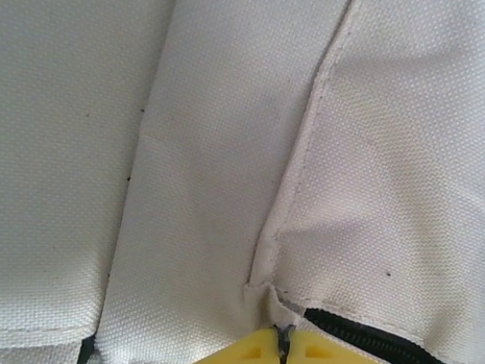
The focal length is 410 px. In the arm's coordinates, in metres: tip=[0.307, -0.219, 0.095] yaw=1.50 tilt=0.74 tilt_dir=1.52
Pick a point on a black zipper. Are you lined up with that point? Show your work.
Black zipper: at (402, 356)
Going straight down, the gripper lands at: (234, 312)
Error right in the image ~ 0.044 m
Error up in the image ~ -0.027 m
Image right, in the arm's axes = (cos(yaw), sin(yaw)) = (cos(1.50), sin(1.50)) = (0.071, 0.997)
Image up, in the arm's axes = (-sin(yaw), cos(yaw)) = (-0.997, 0.071)
Move = error right * image right + error up * image up = 0.044 * (0.071, 0.997) + (-0.027) * (-0.997, 0.071) = (0.030, 0.042) m
Goal = tip + move = (0.307, -0.219) + (0.030, 0.042) = (0.337, -0.177) m
Length of the move = sqrt(0.030**2 + 0.042**2) = 0.052 m
Lined up (within 0.02 m)? 0.052 >= 0.02, so no
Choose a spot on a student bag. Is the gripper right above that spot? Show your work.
Student bag: at (413, 160)
Going straight down, the gripper lands at: (234, 312)
Error right in the image ~ 0.054 m
Error up in the image ~ 0.033 m
Image right, in the arm's axes = (cos(yaw), sin(yaw)) = (cos(1.50), sin(1.50)) = (0.071, 0.997)
Image up, in the arm's axes = (-sin(yaw), cos(yaw)) = (-0.997, 0.071)
Move = error right * image right + error up * image up = 0.054 * (0.071, 0.997) + 0.033 * (-0.997, 0.071) = (-0.029, 0.056) m
Goal = tip + move = (0.307, -0.219) + (-0.029, 0.056) = (0.278, -0.163) m
Length of the move = sqrt((-0.029)**2 + 0.056**2) = 0.063 m
Lined up (within 0.02 m)? 0.063 >= 0.02, so no
